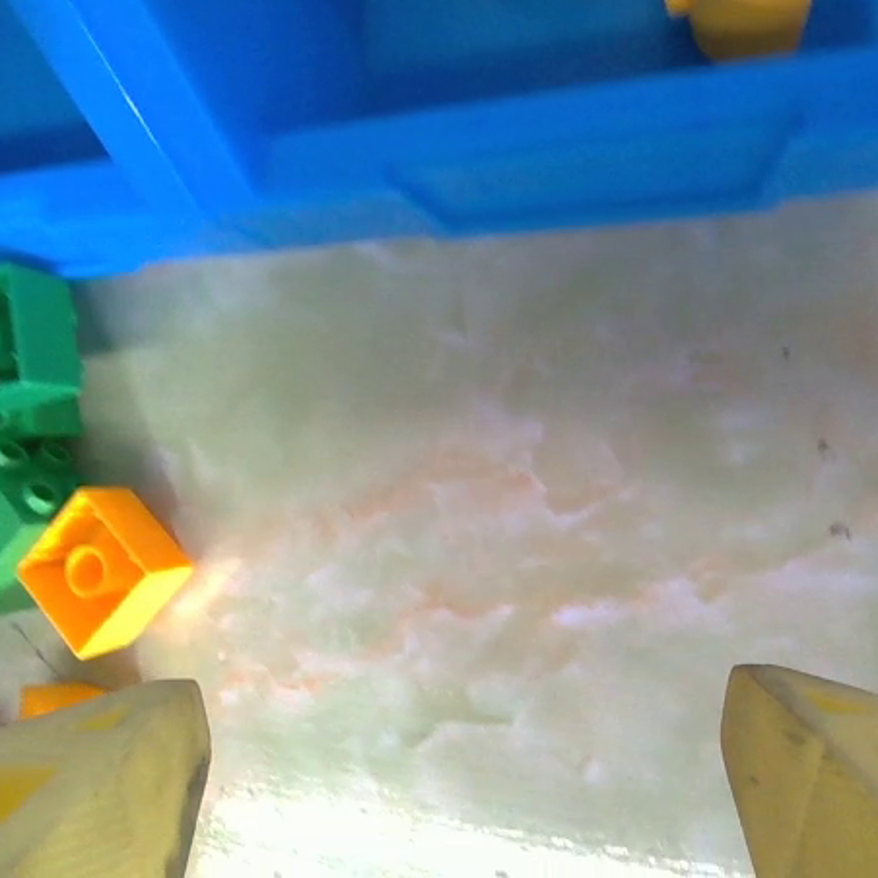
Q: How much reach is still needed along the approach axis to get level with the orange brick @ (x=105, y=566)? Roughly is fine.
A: I'd say 0.09 m.
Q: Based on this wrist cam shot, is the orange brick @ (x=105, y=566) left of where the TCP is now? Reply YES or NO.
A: YES.
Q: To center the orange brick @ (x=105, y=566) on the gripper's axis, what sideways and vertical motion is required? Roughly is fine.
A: You'd move 0.09 m left and 0.05 m down.
